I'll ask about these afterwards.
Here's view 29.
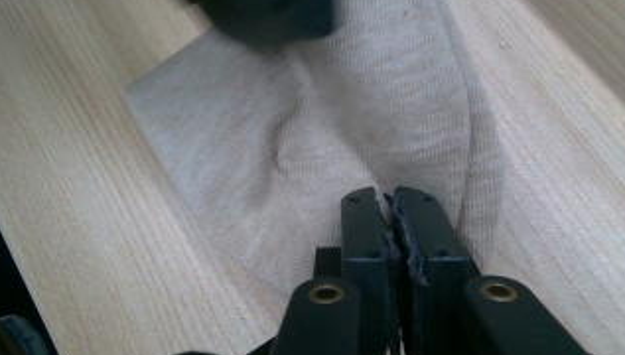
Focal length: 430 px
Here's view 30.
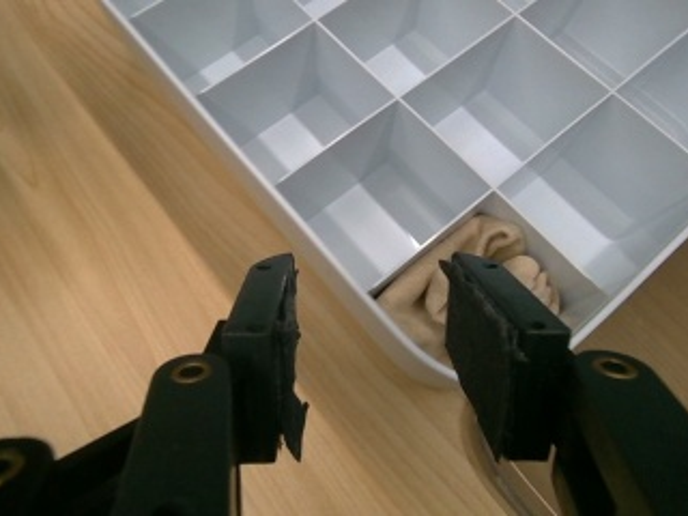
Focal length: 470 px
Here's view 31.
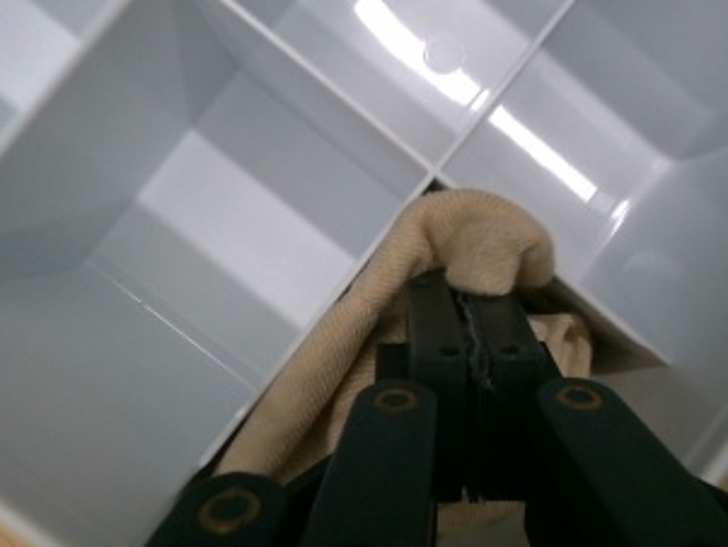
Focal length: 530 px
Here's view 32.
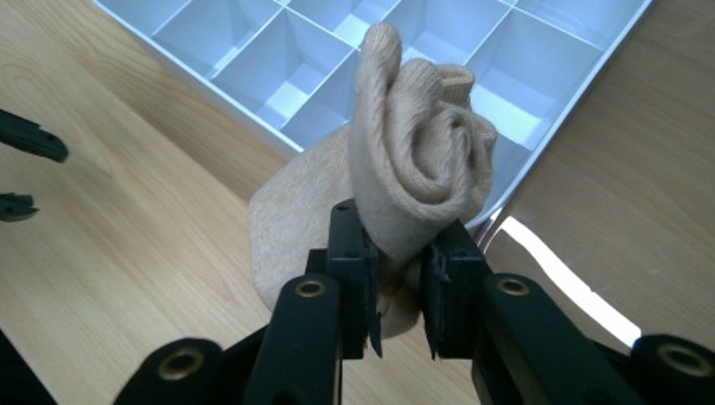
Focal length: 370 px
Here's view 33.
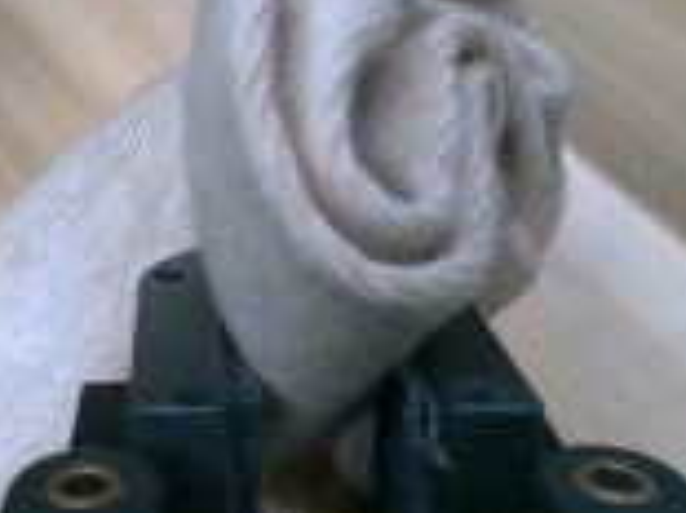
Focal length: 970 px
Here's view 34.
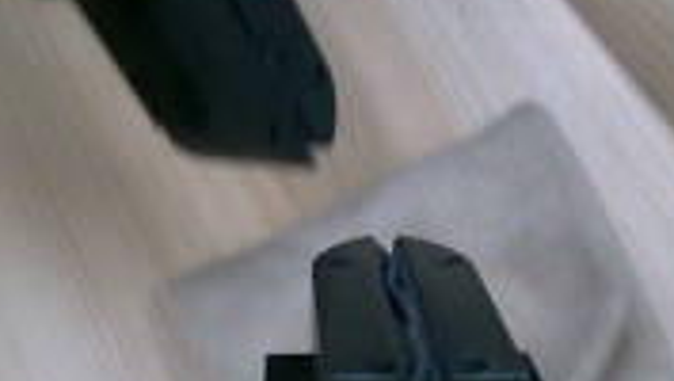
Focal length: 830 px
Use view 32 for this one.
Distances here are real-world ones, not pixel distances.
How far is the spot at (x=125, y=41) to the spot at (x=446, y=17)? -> 278mm
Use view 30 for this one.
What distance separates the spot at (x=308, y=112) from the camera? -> 277mm
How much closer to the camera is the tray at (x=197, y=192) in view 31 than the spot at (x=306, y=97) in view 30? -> 126mm
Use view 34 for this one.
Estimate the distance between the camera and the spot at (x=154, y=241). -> 188mm
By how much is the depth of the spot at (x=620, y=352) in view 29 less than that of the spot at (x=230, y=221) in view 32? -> 158mm
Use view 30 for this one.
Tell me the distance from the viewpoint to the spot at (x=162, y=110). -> 281mm
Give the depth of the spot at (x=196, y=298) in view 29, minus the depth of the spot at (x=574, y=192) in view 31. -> -27mm
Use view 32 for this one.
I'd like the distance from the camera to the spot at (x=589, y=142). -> 250mm
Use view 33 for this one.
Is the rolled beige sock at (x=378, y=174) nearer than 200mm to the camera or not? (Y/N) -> Y
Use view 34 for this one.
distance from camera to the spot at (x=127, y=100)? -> 204mm
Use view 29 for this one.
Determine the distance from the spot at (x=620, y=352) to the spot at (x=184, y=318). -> 117mm
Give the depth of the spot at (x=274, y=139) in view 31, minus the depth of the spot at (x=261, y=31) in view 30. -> -143mm
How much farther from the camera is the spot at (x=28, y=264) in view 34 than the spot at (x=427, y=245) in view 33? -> 114mm
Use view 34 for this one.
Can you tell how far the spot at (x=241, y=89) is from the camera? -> 129mm
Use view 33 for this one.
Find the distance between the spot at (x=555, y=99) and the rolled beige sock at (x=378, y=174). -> 19mm
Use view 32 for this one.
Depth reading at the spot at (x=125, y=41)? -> 325mm
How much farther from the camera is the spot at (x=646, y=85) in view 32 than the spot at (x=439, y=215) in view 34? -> 71mm
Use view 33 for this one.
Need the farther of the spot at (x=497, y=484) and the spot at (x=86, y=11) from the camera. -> the spot at (x=86, y=11)
